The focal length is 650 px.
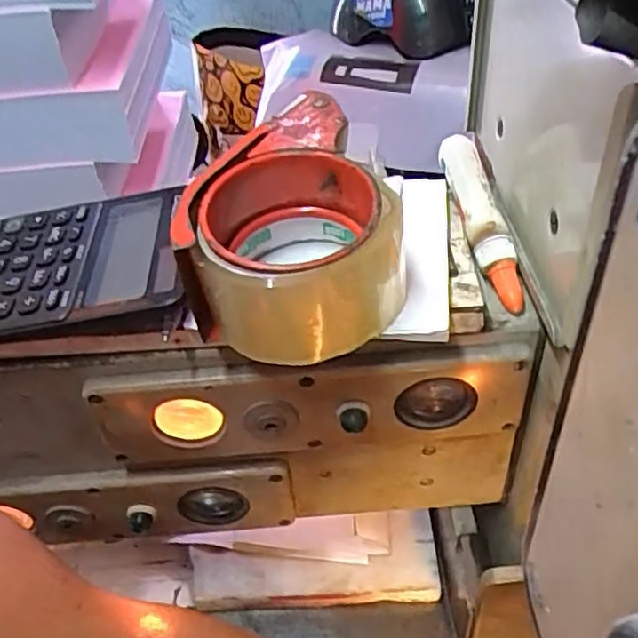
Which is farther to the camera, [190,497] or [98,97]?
[98,97]

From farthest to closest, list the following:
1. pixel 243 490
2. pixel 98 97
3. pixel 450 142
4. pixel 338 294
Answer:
pixel 98 97, pixel 243 490, pixel 450 142, pixel 338 294

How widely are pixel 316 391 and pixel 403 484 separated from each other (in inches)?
4.93

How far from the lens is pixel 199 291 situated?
28.6 cm

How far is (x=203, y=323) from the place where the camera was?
0.986ft

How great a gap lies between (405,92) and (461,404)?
0.645 m

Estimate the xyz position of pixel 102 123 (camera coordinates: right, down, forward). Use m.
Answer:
(-0.161, -0.145, 0.486)

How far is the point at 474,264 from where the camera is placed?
342mm

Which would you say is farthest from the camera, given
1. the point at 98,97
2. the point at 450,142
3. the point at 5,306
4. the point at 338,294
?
the point at 98,97

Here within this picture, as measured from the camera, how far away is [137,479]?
395 millimetres

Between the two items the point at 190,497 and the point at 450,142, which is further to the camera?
the point at 190,497

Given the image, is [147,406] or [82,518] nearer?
[147,406]

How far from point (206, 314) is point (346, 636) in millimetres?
322

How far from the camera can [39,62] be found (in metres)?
0.455

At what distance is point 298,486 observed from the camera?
1.383ft

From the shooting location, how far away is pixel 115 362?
1.107ft

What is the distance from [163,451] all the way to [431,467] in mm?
168

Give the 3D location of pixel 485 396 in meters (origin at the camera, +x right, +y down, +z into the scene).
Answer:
(0.090, 0.042, 0.352)

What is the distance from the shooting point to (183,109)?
0.687 meters

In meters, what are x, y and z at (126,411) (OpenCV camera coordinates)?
(-0.102, 0.049, 0.347)

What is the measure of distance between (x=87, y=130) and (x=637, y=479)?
1.601ft

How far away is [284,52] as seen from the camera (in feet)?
3.477

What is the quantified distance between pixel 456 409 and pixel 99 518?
237mm
